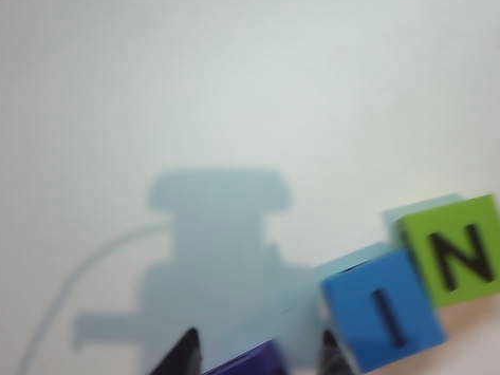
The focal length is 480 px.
> What's the actual width across the blue block seen at 387,323?
1.9 in
> Depth estimate for the blue block seen at 387,323, please.
9.8 in
